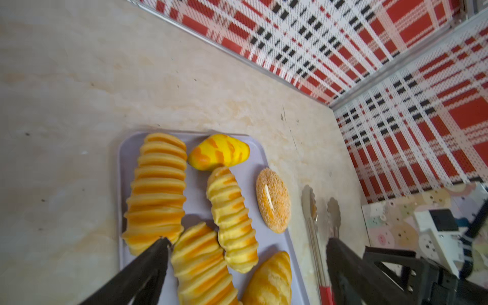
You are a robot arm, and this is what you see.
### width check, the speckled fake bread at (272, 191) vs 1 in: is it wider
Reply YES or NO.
YES

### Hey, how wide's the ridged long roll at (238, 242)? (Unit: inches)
1.8 in

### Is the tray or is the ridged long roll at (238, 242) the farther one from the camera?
the tray

